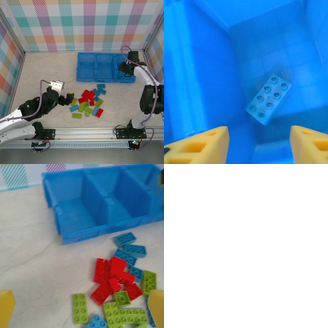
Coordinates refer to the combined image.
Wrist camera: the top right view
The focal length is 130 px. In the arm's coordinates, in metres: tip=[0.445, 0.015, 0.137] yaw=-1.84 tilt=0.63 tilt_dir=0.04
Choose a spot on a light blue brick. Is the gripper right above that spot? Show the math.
Light blue brick: pixel (269, 99)
Where the gripper would land: (275, 115)
Offset right in the picture ≈ -0.005 m
Offset up in the picture ≈ 0.025 m
Picture right, in the arm's axes = (cos(yaw), sin(yaw)) = (cos(-1.84), sin(-1.84)) = (-0.266, -0.964)
Picture up, in the arm's axes = (-sin(yaw), cos(yaw)) = (0.964, -0.266)
Move = offset right × picture right + offset up × picture up = -0.005 × (-0.266, -0.964) + 0.025 × (0.964, -0.266) = (0.025, -0.002) m
New position = tip + move = (0.445, 0.015) + (0.025, -0.002) = (0.470, 0.013) m
Distance to move = √(0.025² + (-0.002)²) = 0.025 m
Lined up (within 0.02 m)? 0.025 ≥ 0.02, so no
